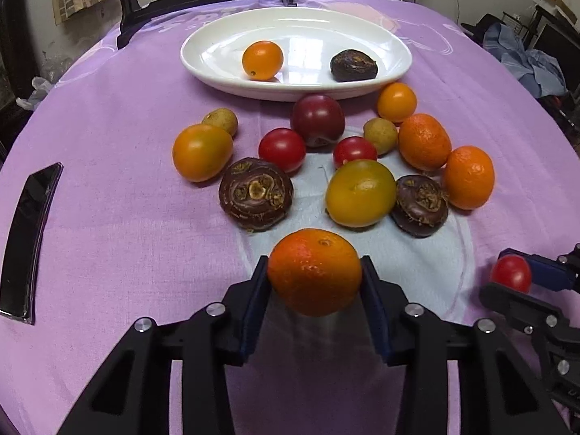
is the white oval plate seen at (221, 37) down or up from the orange mandarin in the photo? one word answer
=> up
If the robot picked up the white oval plate seen at (221, 37), would it need to carry it left or right to reach the orange mandarin?
=> right
Judging by depth from the camera, is the white oval plate seen at (221, 37) farther or closer than the orange mandarin?
=> farther
To place the orange mandarin at the small orange fruit seen at (262, 60), would a person move it down or up in the picture?
=> up
The orange mandarin doesn't move, so does the small orange fruit seen at (262, 60) have to travel farther from the camera or closer to the camera to get to it?
=> closer
